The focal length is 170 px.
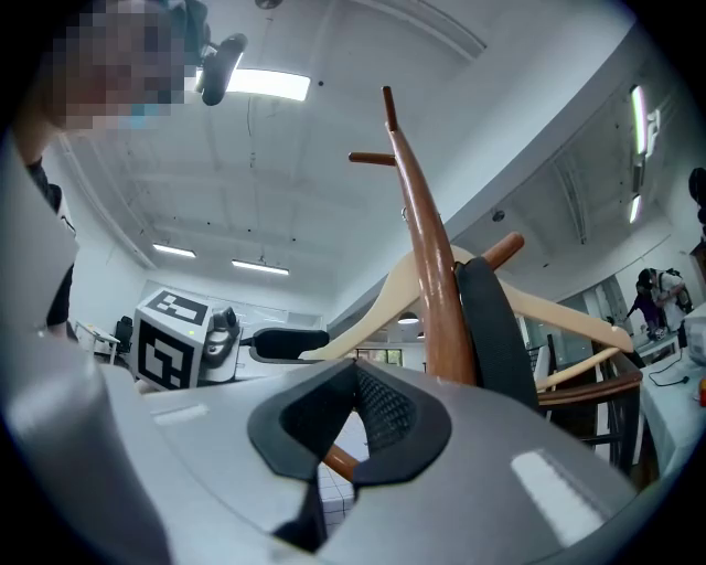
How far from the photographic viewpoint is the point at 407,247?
150.4 cm

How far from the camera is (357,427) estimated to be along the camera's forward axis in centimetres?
91.2

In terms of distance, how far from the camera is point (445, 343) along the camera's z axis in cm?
9.4

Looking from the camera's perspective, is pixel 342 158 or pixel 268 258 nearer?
pixel 342 158

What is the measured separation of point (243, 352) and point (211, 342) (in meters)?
0.034

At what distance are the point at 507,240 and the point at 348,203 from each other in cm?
286.0

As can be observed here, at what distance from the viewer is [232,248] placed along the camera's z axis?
3.533 m

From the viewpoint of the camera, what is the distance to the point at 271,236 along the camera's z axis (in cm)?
338.3

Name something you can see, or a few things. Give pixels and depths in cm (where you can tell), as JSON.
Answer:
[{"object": "pole", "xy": [437, 286], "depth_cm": 11.1}, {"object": "hanger", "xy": [396, 292]}]

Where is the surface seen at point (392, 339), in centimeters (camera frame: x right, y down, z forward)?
(141.3, 241.6, 635.5)

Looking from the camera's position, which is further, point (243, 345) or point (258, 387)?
point (243, 345)

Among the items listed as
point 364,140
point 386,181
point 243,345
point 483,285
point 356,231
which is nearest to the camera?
point 483,285

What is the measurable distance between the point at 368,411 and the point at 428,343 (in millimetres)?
60

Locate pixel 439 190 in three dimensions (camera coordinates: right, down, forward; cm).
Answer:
(67.1, -72.2, 117.5)

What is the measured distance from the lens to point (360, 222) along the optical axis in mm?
3022

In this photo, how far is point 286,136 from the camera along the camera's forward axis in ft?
5.504

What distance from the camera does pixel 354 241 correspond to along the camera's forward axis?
3.328 m

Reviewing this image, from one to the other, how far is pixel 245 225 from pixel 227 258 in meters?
1.416
